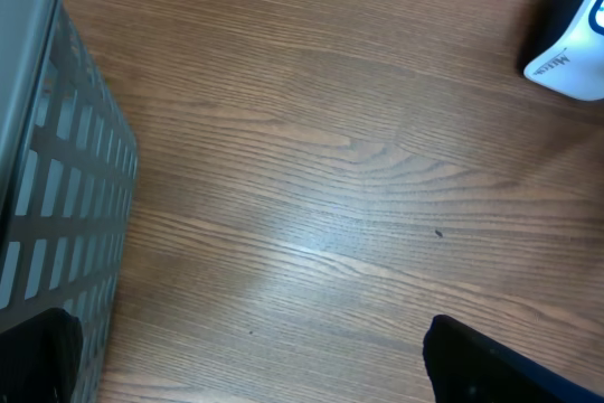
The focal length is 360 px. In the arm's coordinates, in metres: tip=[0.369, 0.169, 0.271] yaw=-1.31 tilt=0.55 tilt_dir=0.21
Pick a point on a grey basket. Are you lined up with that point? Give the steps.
Grey basket: at (13, 143)
Where the gripper would land: (240, 262)
Error right in the image: about -0.069 m
Error up in the image: about 0.052 m
Image right, in the arm's axes = (cos(yaw), sin(yaw)) = (cos(-1.31), sin(-1.31)) = (0.258, -0.966)
Image up, in the arm's axes = (-sin(yaw), cos(yaw)) = (0.966, 0.258)
Move = error right * image right + error up * image up = -0.069 * (0.258, -0.966) + 0.052 * (0.966, 0.258) = (0.032, 0.080) m
Target = tip + move = (0.369, 0.169) + (0.032, 0.080) = (0.401, 0.249) m
Distance to move = sqrt(0.032^2 + 0.080^2) = 0.086 m
Lined up (within 0.02 m)? 0.086 >= 0.02, so no
